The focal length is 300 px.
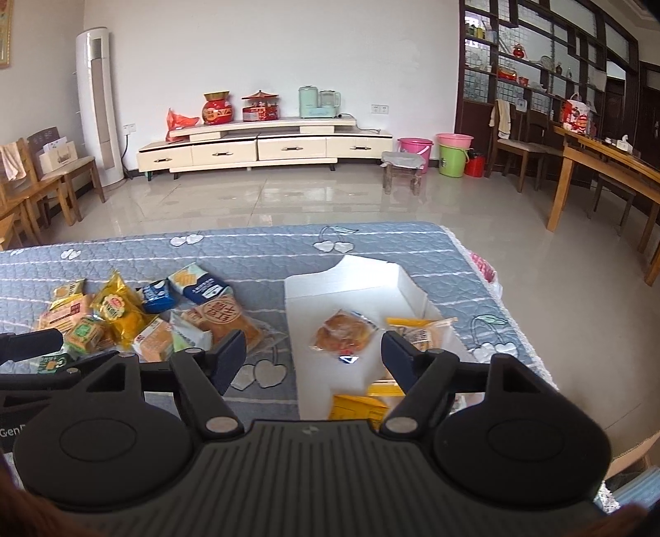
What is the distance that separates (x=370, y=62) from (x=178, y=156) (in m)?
1.899

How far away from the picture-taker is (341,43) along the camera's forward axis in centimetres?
219.3

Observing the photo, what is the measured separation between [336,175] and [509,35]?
8.418 ft

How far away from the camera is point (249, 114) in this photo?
7.632 feet

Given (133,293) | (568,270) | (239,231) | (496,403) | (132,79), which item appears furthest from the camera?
(132,79)

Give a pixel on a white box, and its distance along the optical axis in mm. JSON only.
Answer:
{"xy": [326, 289], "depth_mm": 416}

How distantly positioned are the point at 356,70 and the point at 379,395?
2.762 meters

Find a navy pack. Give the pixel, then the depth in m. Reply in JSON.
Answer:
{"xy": [204, 285], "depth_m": 0.414}

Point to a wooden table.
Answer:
[611, 165]

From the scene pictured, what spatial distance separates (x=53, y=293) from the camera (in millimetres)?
412

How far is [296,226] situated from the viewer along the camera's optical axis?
0.584 metres

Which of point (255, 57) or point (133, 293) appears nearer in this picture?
point (133, 293)

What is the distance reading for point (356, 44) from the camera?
220.0 centimetres

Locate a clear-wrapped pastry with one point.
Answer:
(345, 333)

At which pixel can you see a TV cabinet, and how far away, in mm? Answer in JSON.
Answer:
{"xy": [264, 149], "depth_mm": 2432}

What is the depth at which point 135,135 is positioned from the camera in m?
2.492

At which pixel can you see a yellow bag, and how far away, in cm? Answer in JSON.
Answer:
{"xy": [118, 308], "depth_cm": 32.9}

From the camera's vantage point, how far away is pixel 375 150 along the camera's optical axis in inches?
97.94

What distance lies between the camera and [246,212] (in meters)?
1.895

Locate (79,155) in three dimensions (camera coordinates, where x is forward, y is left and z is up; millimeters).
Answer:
(2150, 2243, 994)

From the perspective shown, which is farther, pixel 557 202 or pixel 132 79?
pixel 132 79

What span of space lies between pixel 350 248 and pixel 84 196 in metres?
3.034

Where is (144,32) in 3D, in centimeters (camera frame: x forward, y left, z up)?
(195.2, 162.0, 216.0)
